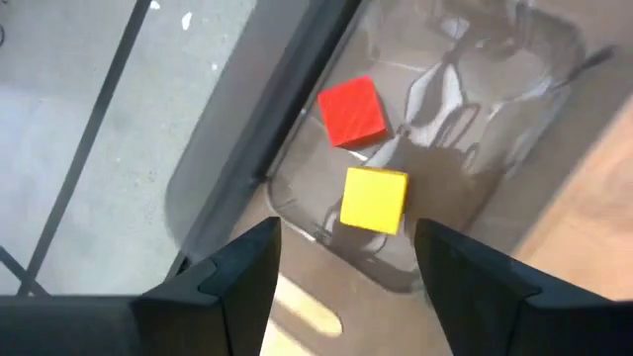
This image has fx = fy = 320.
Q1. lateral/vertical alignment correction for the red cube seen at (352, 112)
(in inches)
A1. 0.3in to the right and 1.3in up, then it's aligned.

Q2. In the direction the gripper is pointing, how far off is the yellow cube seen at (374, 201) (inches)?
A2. Estimated 2.1in.

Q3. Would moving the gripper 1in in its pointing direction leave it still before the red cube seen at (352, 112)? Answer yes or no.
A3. Yes.

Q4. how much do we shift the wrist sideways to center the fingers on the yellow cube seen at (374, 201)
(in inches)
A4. I'd say 0.7in to the right.

